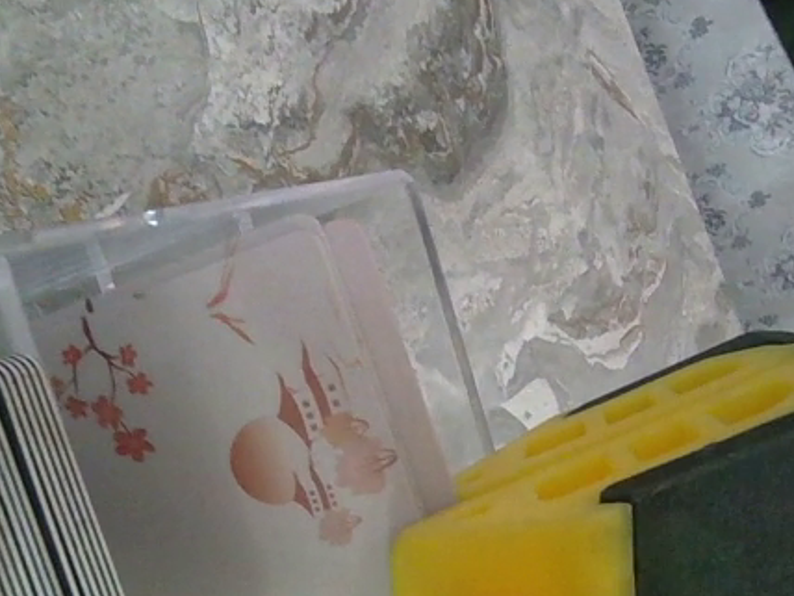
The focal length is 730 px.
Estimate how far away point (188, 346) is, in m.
0.101
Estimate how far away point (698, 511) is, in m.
0.075
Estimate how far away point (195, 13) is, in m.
0.176
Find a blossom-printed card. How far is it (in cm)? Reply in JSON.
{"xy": [260, 426], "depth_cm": 10.2}
